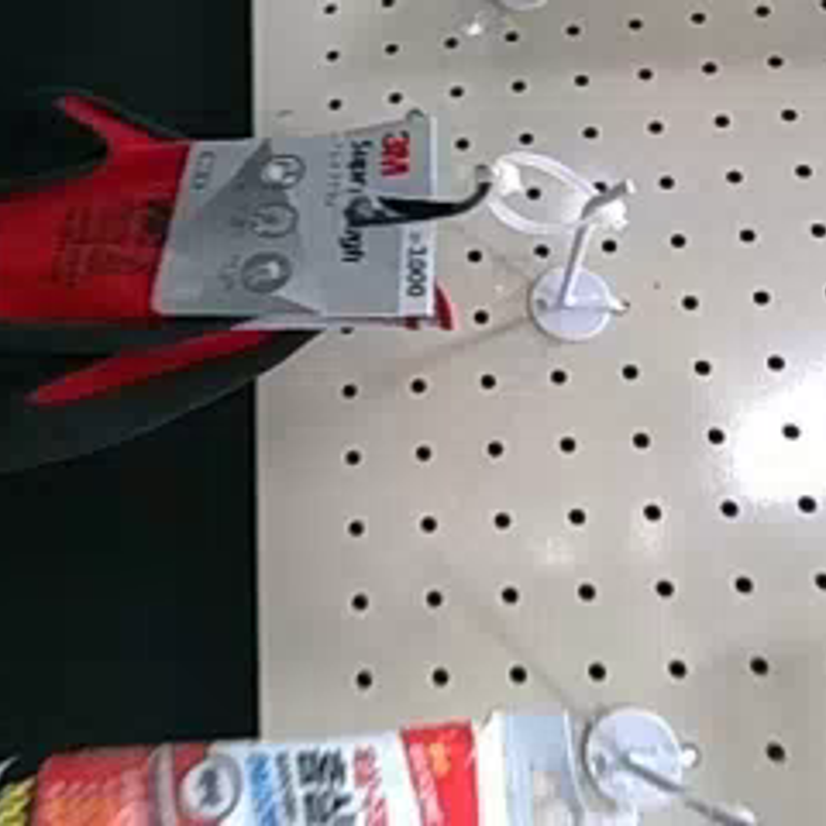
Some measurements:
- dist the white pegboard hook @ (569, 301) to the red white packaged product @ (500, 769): 19.1 centimetres
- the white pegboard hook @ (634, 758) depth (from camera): 26.4 centimetres
